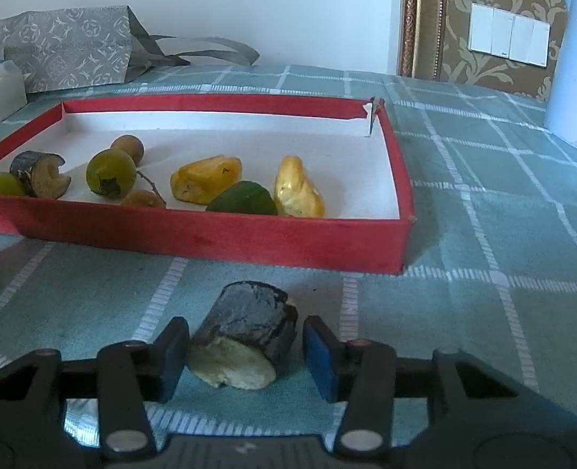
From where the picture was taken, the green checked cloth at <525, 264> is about 22.2 cm away.
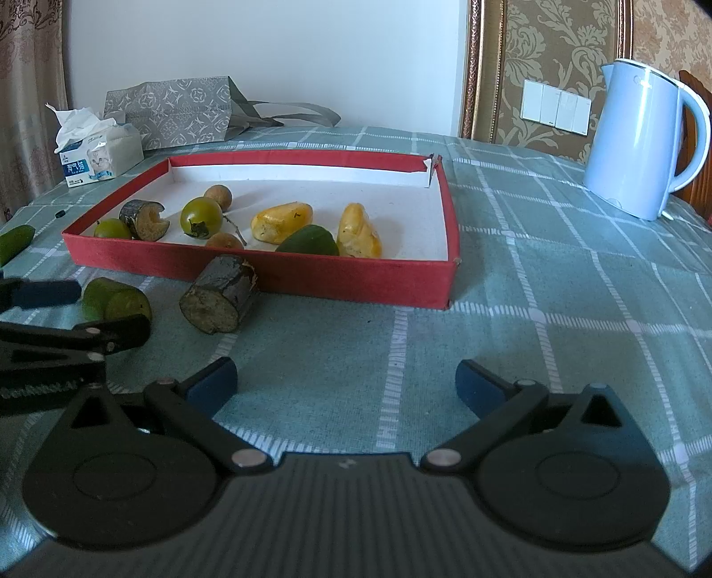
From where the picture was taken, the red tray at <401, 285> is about 18.6 cm away.
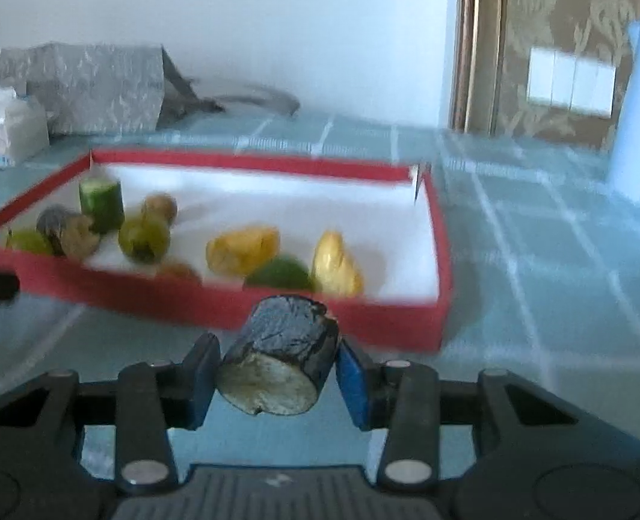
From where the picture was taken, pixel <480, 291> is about 28.5 cm away.
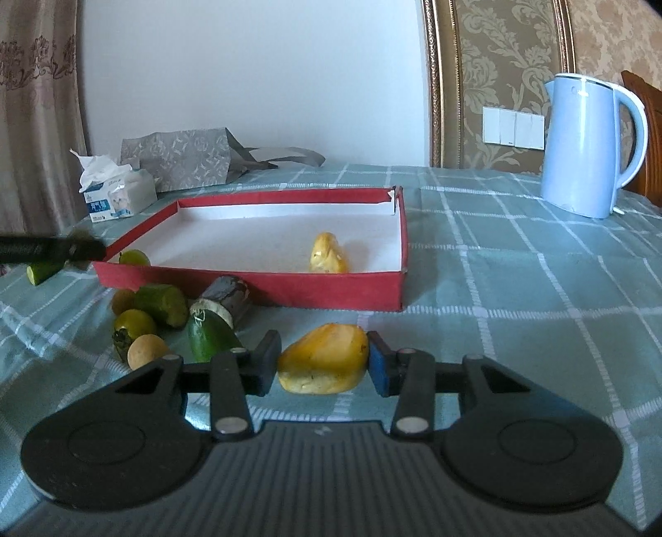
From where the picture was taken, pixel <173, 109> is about 84.3 cm away.
